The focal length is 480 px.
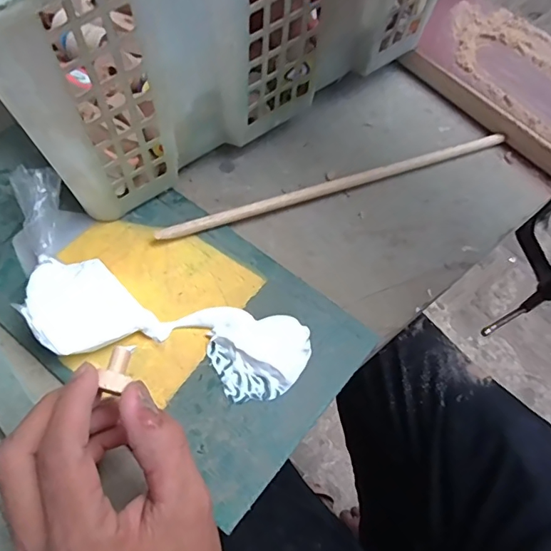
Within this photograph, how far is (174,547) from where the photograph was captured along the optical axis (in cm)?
18.2

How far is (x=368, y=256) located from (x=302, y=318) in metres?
0.070

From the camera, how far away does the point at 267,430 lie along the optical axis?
0.261 meters

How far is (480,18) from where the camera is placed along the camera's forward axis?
1.421 ft

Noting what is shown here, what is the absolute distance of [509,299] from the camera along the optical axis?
1.230 meters

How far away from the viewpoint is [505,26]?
43.0 cm

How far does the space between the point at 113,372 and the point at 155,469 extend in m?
0.046

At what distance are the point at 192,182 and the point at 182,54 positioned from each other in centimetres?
10.1

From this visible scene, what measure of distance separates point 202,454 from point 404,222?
0.692 ft

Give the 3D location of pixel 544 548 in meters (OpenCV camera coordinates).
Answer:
(0.230, 0.234, 0.398)

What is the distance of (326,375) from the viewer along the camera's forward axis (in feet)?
0.921

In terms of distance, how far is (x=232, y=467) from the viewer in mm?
250

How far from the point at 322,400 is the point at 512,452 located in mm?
286

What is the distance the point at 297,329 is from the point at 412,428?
28.3 cm

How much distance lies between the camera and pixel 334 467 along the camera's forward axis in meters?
0.990

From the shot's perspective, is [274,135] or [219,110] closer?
[219,110]

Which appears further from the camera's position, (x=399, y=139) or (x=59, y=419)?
(x=399, y=139)

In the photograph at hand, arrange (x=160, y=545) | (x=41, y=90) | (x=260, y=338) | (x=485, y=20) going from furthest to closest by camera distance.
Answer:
(x=485, y=20), (x=260, y=338), (x=41, y=90), (x=160, y=545)

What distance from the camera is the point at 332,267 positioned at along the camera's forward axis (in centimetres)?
32.3

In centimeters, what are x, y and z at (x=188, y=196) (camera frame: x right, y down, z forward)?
(-6.3, -5.5, 34.4)

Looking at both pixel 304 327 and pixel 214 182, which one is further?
pixel 214 182

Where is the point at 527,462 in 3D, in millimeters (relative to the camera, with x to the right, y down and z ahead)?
(238, 179, 449)

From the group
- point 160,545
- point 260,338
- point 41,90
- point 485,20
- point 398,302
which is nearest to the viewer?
point 160,545
